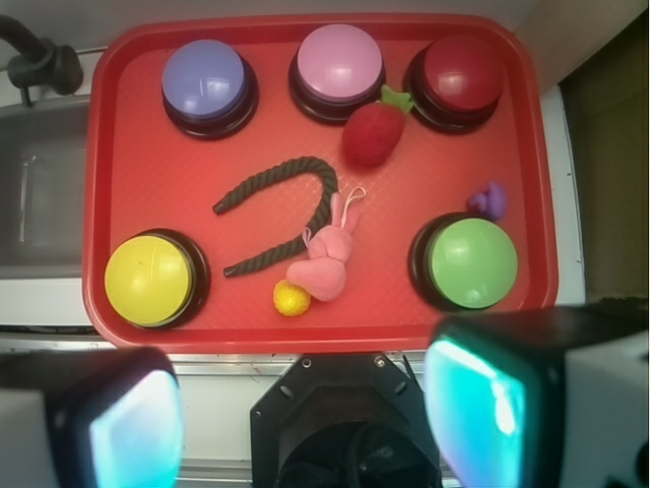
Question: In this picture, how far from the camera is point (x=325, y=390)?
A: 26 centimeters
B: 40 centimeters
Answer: A

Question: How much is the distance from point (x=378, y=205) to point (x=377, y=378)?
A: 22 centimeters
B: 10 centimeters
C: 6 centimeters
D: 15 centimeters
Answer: D

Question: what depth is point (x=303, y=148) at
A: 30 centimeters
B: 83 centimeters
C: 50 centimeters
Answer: A

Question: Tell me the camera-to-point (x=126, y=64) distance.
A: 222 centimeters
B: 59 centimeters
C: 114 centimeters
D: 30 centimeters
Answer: D

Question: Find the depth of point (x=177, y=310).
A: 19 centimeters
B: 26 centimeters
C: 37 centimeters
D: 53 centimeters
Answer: B

